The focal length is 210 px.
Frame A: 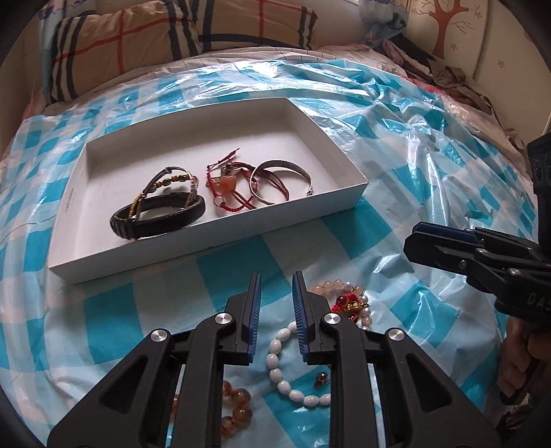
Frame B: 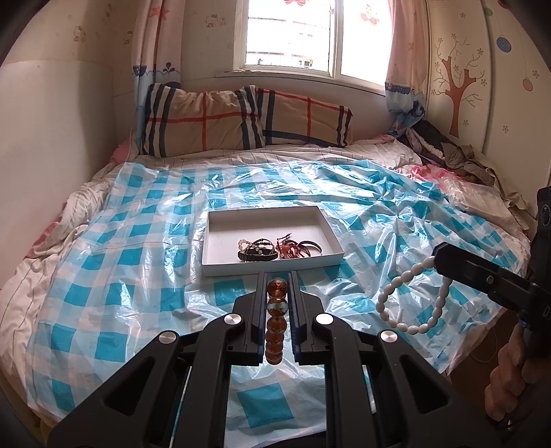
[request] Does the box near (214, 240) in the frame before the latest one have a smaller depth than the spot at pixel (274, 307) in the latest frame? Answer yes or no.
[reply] no
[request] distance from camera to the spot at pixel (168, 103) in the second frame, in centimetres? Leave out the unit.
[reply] 83.9
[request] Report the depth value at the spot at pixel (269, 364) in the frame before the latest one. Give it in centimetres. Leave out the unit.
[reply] 11.2
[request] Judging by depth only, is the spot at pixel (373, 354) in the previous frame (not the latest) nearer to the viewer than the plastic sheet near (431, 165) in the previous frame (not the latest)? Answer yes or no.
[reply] yes
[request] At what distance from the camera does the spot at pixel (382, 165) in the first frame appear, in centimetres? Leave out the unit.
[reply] 21.4
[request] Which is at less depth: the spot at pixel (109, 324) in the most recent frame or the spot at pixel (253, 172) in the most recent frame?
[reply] spot at pixel (109, 324) in the most recent frame
